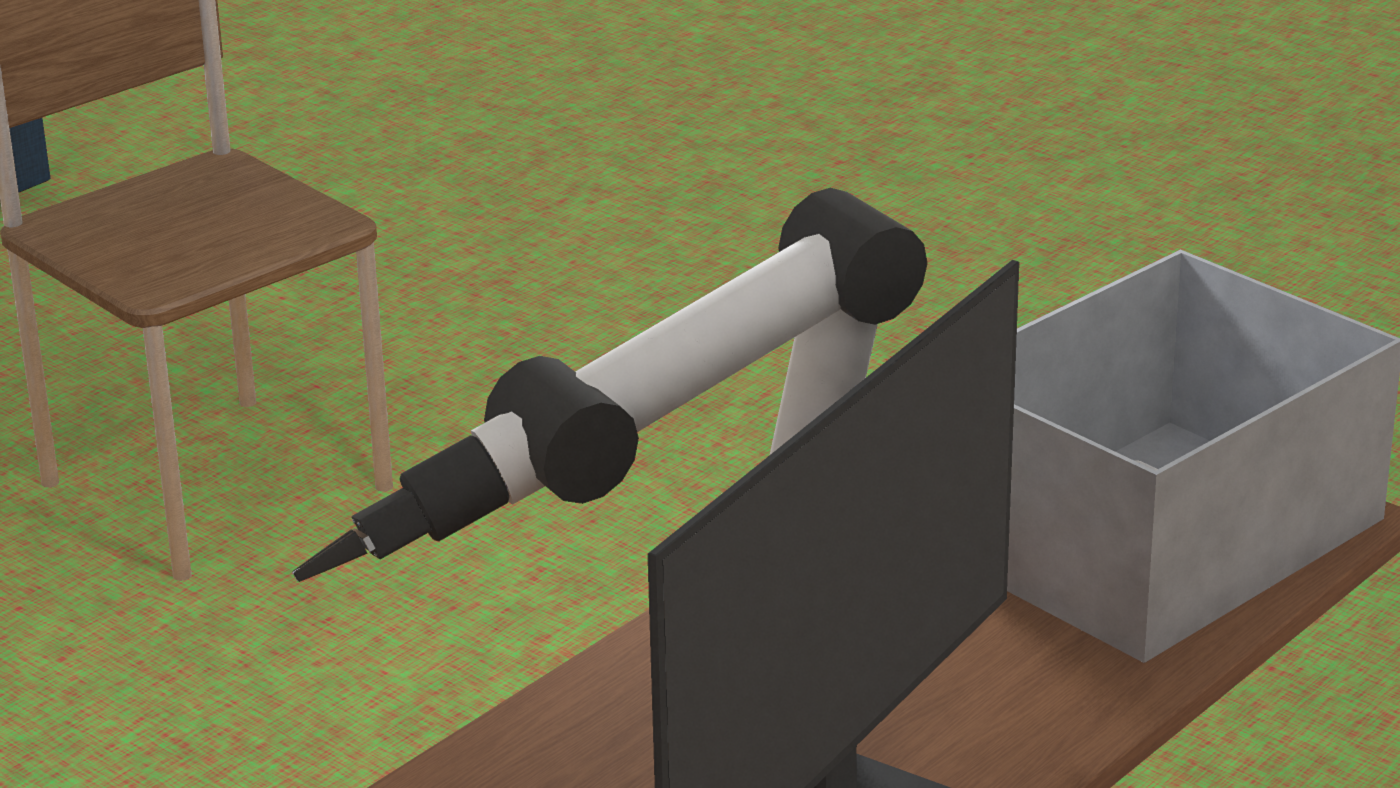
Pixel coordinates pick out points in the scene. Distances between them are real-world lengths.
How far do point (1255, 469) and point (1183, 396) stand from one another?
38.1 cm

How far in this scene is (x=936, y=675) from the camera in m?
3.01

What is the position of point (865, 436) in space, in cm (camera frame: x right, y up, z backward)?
(14.3, -3.7, -258.6)

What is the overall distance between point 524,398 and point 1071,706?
2.271 ft

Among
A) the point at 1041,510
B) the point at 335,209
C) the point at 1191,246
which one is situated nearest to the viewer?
the point at 1041,510

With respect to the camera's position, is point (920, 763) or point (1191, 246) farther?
point (1191, 246)

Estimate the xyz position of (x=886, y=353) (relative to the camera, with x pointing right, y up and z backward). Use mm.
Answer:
(319, 69, -5119)

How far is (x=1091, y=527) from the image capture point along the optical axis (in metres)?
3.01

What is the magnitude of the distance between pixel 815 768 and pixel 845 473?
0.935 ft

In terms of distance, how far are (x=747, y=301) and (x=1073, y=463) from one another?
0.47 meters

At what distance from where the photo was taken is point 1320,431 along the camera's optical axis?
10.159 ft

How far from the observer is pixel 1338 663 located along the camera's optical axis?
4278 mm

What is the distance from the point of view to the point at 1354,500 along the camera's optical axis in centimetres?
319.5

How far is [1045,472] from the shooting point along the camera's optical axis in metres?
3.03

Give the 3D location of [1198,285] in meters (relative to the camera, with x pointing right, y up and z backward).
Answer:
(0.554, 0.121, -3.332)

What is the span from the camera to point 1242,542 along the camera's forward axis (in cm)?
306.8

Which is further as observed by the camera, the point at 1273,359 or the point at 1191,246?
the point at 1191,246

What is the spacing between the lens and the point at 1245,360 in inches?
130.62

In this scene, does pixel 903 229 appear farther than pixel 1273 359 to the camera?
No

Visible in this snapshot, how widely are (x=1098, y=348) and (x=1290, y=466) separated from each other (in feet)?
0.97

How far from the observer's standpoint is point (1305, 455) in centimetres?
309.3

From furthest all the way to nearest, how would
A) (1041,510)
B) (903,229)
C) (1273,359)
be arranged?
(1273,359) → (1041,510) → (903,229)

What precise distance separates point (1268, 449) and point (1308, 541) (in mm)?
169
